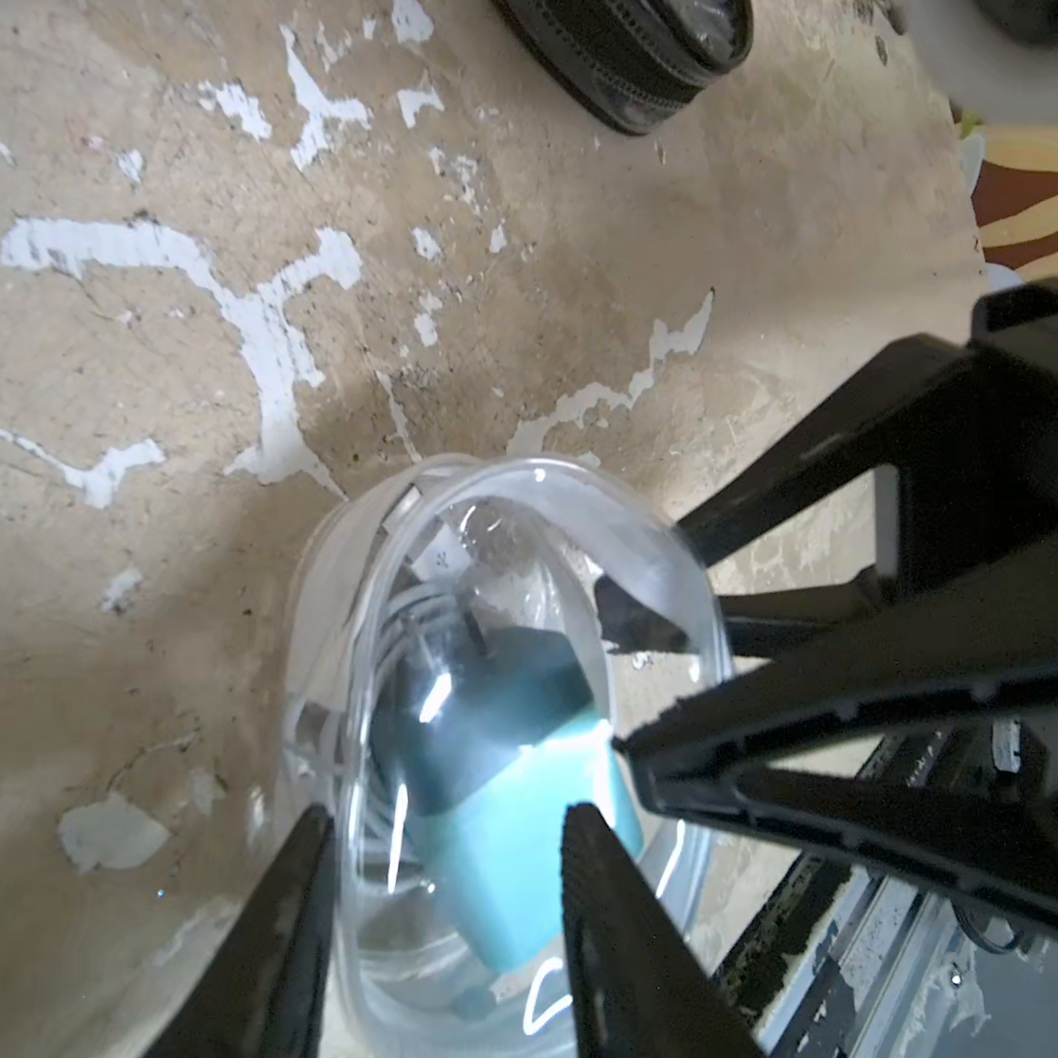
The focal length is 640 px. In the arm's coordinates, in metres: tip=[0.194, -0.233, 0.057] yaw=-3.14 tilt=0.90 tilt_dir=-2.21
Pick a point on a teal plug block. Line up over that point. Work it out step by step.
Teal plug block: pixel (515, 808)
Where the gripper would land: (388, 816)
Offset right in the image ~ 0.019 m
Offset up in the image ~ 0.000 m
Image right, in the arm's axes = (cos(yaw), sin(yaw)) = (cos(-3.14), sin(-3.14)) = (-1.000, -0.002)
Image up, in the arm's axes = (-sin(yaw), cos(yaw)) = (0.002, -1.000)
Move = offset right * image right + offset up * image up = 0.019 * (-1.000, -0.002) + 0.000 * (0.002, -1.000) = (-0.019, 0.000) m
Goal = tip + move = (0.194, -0.233) + (-0.019, 0.000) = (0.175, -0.233) m
Distance to move = sqrt((-0.019)**2 + 0.000**2) = 0.019 m
Lined up before the move (within 0.02 m)? 0.019 < 0.02, so yes
